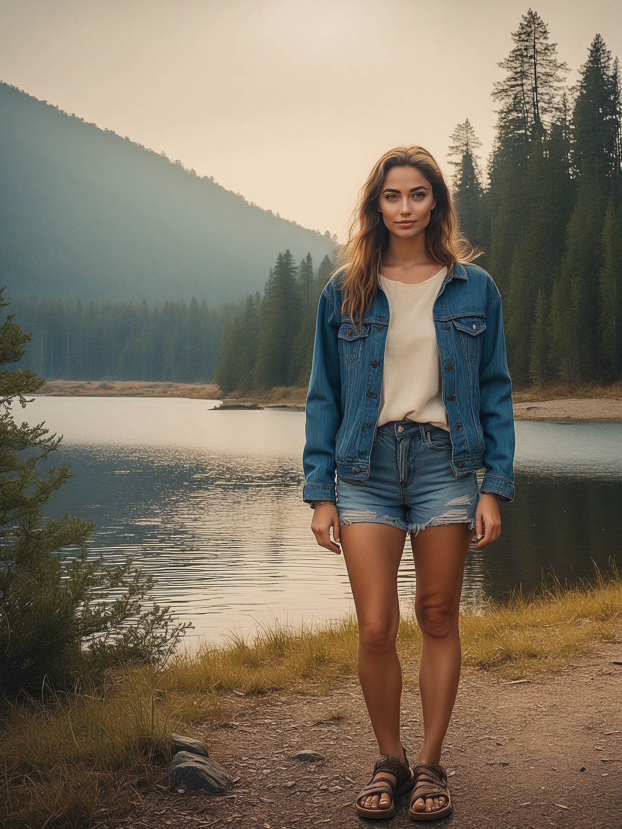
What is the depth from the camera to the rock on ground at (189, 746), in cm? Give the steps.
Opposite edges: (171, 742), (206, 747)
True size parallel to the image plane: about 15.1 cm
Size in pixels = sqrt((206 - 171)^2 + (747 - 742)^2) = 35 px
Focal length: about 770 px
Depth = focal length * true size / size in pixels = 770 * 15.1 / 35 = 332.2 cm
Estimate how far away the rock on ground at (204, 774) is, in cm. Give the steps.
Opposite edges: (169, 765), (231, 782)
True size parallel to the image plane: about 25.3 cm
Size in pixels = sqrt((231 - 169)^2 + (782 - 765)^2) = 64 px
Depth = focal length * true size / size in pixels = 770 * 25.3 / 64 = 304.4 cm
